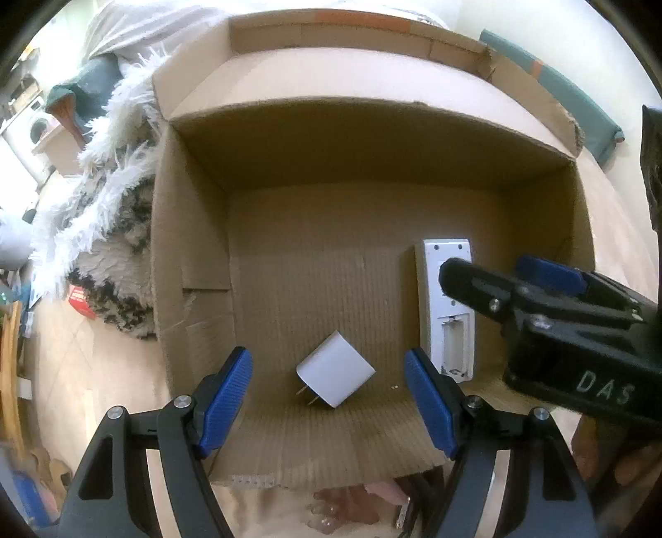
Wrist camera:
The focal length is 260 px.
Depth reading at the white remote at (453,344)? Give it in cm.
18.4 cm

What is the distance between the camera and the white plug charger at (337,374)? Give it in cm.
16.8 cm

What distance separates the open cardboard box at (372,165) from the camera? Give it in cm.
16.5 cm

Confirm or deny: the white plug charger at (337,374) is wider than 1.7 cm. True or false?
true

